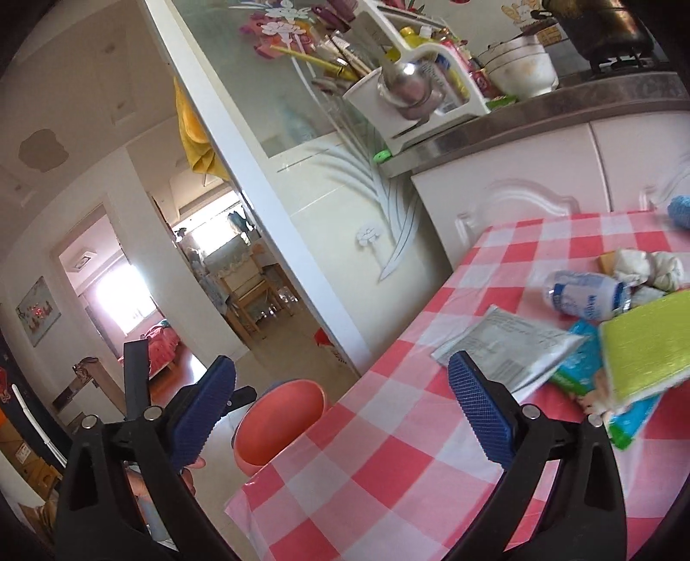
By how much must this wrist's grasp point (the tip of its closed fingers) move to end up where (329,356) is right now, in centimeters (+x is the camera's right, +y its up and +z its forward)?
(-7.3, -41.5, 142.4)

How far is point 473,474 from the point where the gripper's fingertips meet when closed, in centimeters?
14.3

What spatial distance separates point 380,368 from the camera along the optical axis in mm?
311

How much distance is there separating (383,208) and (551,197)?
1.245 ft

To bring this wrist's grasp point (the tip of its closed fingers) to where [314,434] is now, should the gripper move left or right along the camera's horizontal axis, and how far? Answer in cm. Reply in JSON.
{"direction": "left", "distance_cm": 3.2}

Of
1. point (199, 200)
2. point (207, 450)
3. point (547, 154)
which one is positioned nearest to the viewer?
point (547, 154)

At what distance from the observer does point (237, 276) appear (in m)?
2.22

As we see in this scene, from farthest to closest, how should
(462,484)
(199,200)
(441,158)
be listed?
(199,200)
(441,158)
(462,484)

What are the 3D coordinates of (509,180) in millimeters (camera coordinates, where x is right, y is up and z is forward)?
(297, 178, 372)

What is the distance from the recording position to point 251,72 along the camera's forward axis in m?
0.44

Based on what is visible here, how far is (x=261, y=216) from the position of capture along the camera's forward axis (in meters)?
0.44

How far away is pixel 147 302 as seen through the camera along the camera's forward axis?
3619 mm

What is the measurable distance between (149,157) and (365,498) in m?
3.46

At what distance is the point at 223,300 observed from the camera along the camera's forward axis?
2326 millimetres

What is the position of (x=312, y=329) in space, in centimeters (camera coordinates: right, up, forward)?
(-21.7, -36.8, 199.6)

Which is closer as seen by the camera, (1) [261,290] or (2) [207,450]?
(2) [207,450]

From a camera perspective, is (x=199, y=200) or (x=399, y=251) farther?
(x=199, y=200)

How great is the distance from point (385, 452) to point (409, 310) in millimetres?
490

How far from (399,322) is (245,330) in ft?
7.13

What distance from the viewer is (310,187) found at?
0.53m

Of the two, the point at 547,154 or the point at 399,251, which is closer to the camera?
the point at 547,154

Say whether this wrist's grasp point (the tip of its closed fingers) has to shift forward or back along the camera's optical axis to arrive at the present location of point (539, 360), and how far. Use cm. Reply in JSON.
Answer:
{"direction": "forward", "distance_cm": 2.6}

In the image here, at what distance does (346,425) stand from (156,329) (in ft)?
14.74

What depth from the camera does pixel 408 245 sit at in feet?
2.11

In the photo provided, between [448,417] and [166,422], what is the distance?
8.55 inches

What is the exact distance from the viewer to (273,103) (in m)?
0.48

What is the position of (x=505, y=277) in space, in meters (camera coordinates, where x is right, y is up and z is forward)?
(0.223, 0.006, 0.310)
